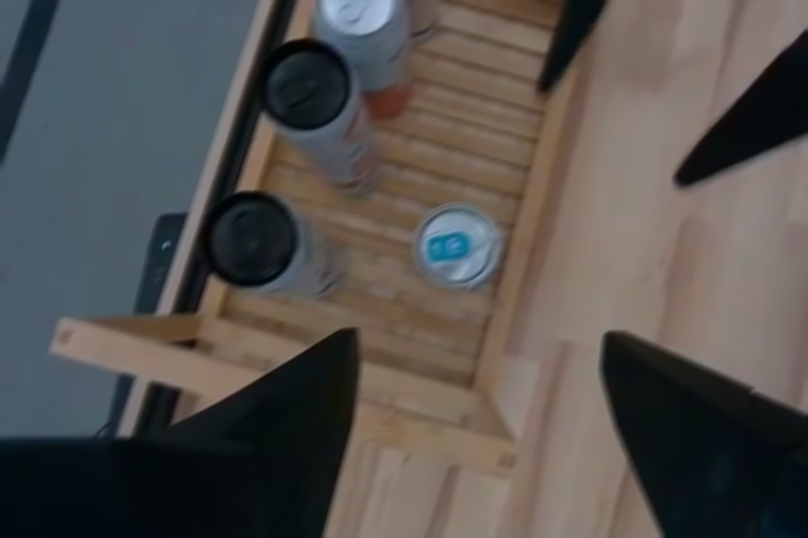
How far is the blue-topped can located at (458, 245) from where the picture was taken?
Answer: 28.6 cm.
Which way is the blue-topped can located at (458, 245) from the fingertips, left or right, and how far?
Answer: 0.5 cm left.
